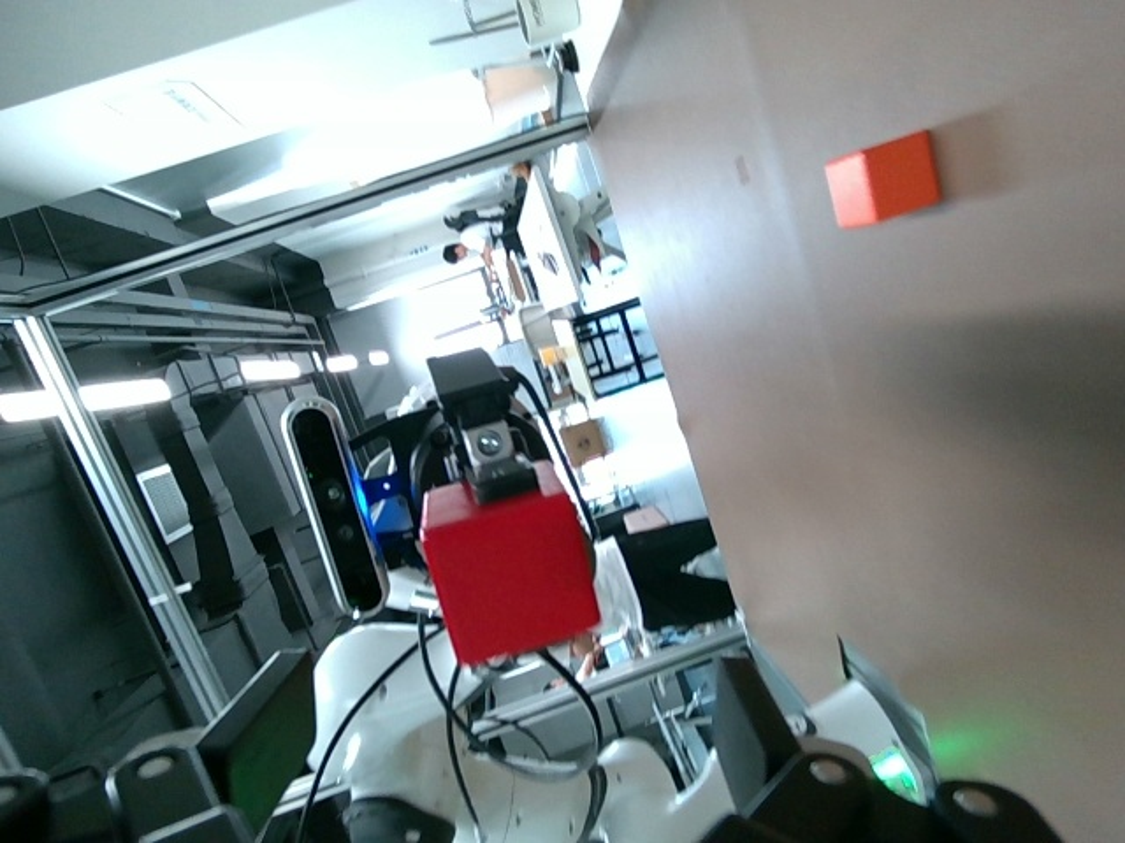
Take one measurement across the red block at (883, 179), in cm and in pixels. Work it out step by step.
True span ≈ 4.7 cm
Opposite edges: (873, 148), (895, 215)
Apparent span = √((895 − 873)² + (215 − 148)²) = 71 px
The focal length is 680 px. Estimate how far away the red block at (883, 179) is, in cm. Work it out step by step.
Distance from the camera = focal length × true span ÷ apparent span = 680 × 4.7 ÷ 71 = 45.0 cm
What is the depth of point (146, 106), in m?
2.71
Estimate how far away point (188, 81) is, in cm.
264.0
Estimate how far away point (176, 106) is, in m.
2.77
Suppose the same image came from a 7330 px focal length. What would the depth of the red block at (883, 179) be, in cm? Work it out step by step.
Distance from the camera = focal length × true span ÷ apparent span = 7330 × 4.7 ÷ 71 = 485.2 cm
